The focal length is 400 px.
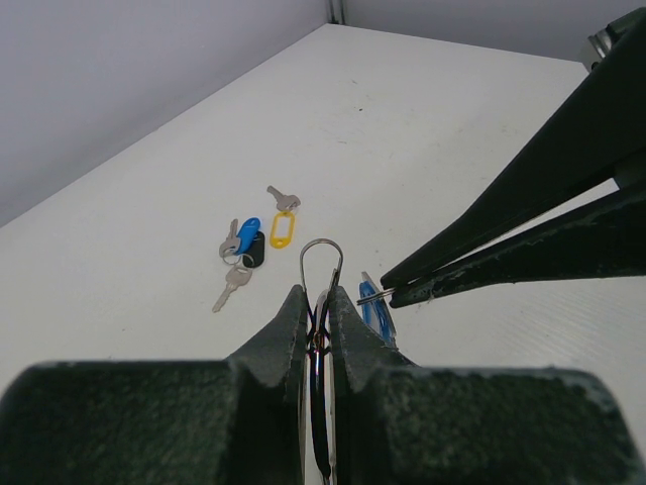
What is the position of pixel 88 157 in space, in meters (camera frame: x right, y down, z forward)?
(-0.344, -0.131, 0.574)

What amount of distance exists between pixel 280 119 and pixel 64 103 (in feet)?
0.946

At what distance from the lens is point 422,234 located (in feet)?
1.227

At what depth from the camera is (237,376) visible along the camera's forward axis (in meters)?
0.034

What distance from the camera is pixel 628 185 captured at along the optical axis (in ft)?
0.248

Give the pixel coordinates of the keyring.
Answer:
(321, 265)

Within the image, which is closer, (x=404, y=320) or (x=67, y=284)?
(x=404, y=320)

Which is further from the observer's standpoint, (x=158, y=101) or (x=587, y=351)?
(x=158, y=101)

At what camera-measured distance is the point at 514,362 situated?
0.927ft

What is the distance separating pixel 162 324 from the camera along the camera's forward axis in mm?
360

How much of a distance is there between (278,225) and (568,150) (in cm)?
34.9

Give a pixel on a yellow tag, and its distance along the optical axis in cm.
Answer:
(282, 228), 41.2 cm

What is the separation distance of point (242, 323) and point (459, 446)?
330mm

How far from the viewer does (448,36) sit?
0.671 meters

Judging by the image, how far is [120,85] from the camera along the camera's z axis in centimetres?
56.6

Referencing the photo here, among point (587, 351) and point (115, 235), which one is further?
point (115, 235)

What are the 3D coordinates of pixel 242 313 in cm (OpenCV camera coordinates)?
(-7.2, 6.0, 35.2)

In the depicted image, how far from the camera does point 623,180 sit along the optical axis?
0.250 feet

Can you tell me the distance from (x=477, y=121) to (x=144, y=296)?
16.57 inches
